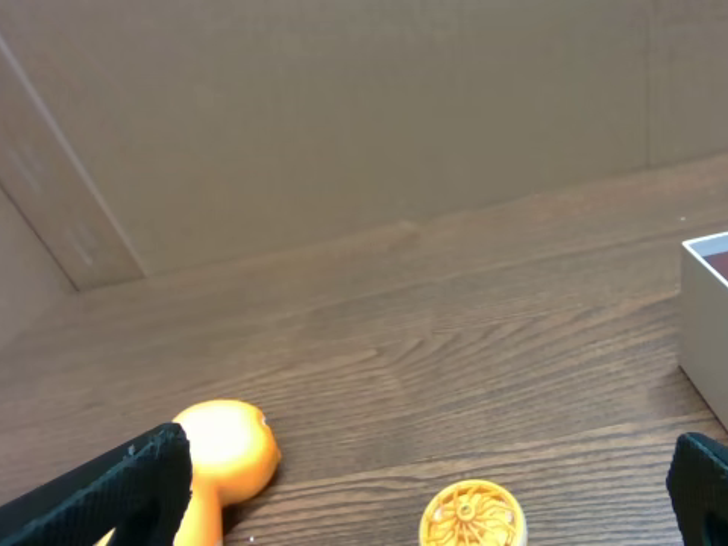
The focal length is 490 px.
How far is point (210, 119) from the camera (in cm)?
54.7
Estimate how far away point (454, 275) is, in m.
0.478
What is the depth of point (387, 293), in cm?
47.8
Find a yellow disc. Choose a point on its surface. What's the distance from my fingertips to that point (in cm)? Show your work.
Where the fingertips would meet: at (430, 449), depth ~ 9.5 cm
Yellow disc: at (472, 517), depth ~ 23.5 cm
Forward = object depth - fingertip depth = 23.5 - 9.5 = 14.0 cm
Right of the fingertips ~ 1.9 cm
Down from the fingertips ~ 8.3 cm
Total distance = sqrt(forward**2 + right**2 + down**2) = sqrt(14.0**2 + 1.9**2 + 8.3**2) = 16.4 cm
